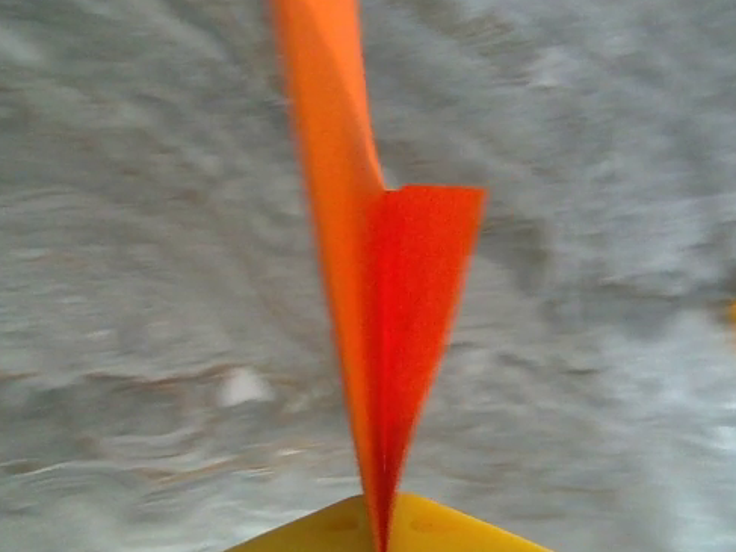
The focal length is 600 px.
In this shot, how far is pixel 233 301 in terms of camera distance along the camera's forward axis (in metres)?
0.276

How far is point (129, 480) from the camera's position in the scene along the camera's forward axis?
0.245 metres

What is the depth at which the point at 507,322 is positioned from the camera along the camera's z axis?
347mm

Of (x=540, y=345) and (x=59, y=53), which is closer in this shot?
(x=59, y=53)

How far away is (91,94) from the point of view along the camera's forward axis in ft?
0.858

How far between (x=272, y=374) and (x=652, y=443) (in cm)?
26.8

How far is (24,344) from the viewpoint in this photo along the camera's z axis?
0.236m

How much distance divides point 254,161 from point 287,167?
17 mm

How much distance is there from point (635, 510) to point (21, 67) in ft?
1.367

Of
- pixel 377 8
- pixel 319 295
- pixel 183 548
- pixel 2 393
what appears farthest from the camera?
pixel 377 8

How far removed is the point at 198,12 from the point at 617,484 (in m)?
0.362

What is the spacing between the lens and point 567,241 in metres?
0.377

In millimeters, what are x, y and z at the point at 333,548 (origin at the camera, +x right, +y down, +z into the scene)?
(-4, 33, 71)

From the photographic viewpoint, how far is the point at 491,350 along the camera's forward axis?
13.35 inches

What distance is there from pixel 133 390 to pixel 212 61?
0.519 ft

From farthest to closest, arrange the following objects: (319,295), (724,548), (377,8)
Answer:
(724,548), (377,8), (319,295)

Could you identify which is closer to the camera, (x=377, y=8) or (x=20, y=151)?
(x=20, y=151)

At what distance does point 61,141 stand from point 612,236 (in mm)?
329

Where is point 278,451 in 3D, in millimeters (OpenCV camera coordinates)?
(-42, 83, 276)

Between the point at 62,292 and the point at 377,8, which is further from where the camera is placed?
the point at 377,8

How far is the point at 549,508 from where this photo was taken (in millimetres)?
342

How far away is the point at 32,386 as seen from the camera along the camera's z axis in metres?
0.235

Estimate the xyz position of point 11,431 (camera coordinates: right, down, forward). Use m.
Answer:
(-0.140, 0.061, 0.229)
